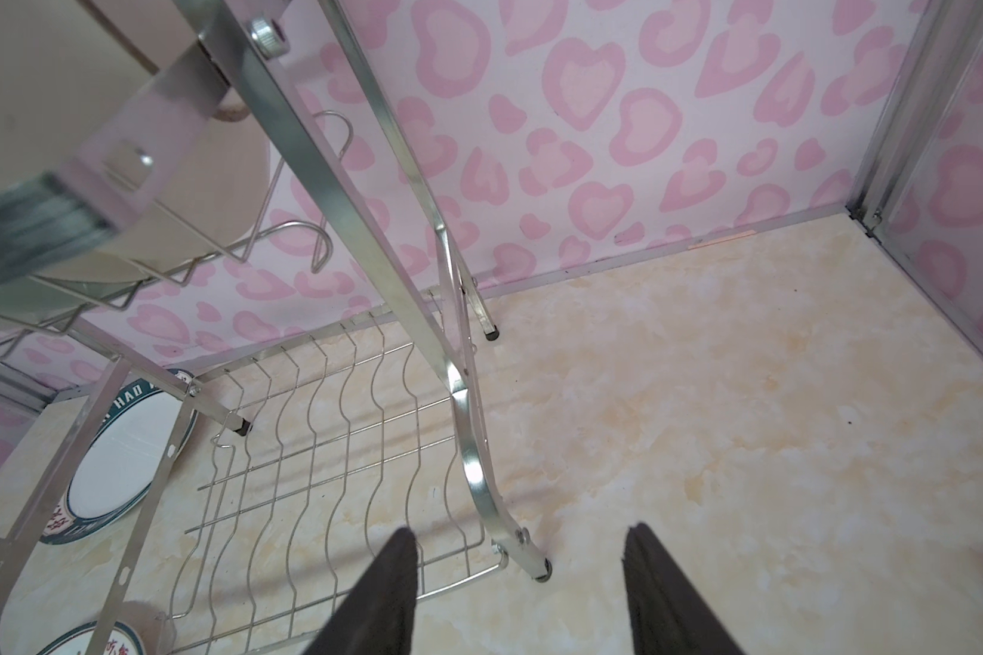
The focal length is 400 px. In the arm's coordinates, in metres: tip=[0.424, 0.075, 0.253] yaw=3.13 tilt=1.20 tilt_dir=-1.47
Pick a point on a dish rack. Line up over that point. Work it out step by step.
Dish rack: pixel (347, 447)
Spot straight below the gripper: (610, 645)
Offset right in the picture ≈ -0.245 m
Offset up in the picture ≈ 0.160 m
Picture right, in the arm's axes = (cos(yaw), sin(yaw)) = (cos(3.13), sin(3.13)) = (-1.000, 0.012)
Picture up, in the arm's axes = (-sin(yaw), cos(yaw)) = (-0.012, -1.000)
Move = offset right × picture right + offset up × picture up = -0.245 × (-1.000, 0.012) + 0.160 × (-0.012, -1.000) = (0.243, -0.163) m
New position = tip + move = (0.424, 0.075) + (0.243, -0.163) = (0.667, -0.088) m
Distance to move = √(0.243² + (-0.163)²) = 0.293 m
Lined up to begin with (within 0.02 m)? 0.293 ≥ 0.02, so no
